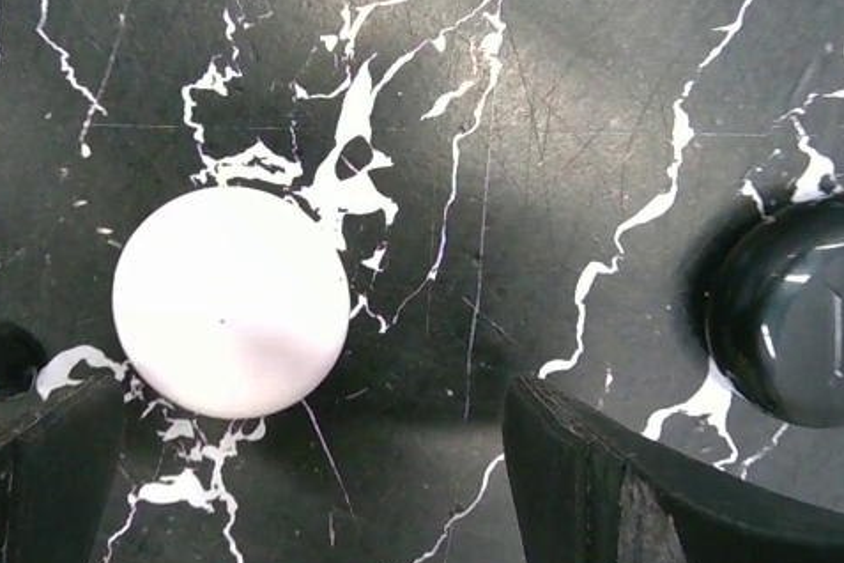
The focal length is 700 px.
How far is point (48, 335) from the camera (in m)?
0.164
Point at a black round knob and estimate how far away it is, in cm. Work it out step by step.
Pixel: (811, 305)
Endpoints: (810, 204), (810, 425)
Span in pixels = 425 - 204 = 221 px
Actual span ≈ 4.5 cm
Depth = focal length · actual span / span in pixels = 700 · 4.5 / 221 = 14.3 cm
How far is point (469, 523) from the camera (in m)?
0.175
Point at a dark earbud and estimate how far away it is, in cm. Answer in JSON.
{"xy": [0, 365], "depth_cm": 15.6}
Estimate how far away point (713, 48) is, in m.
0.140
